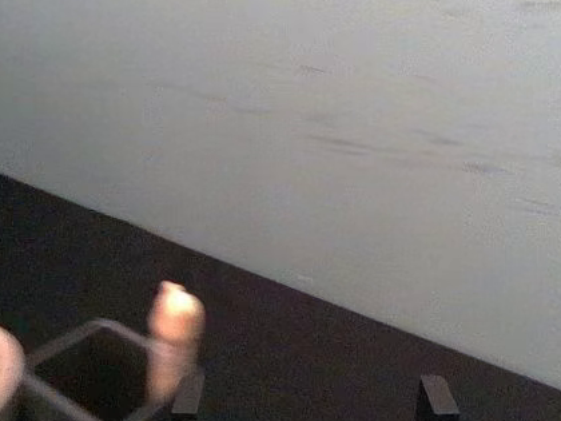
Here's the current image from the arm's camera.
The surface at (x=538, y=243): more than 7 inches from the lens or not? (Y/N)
Y

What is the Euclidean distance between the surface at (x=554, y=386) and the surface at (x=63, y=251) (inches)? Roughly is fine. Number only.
20

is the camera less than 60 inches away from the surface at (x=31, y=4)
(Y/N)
Y

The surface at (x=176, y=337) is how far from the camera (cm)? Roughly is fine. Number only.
21

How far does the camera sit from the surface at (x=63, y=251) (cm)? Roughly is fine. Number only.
58

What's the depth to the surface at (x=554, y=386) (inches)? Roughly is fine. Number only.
17

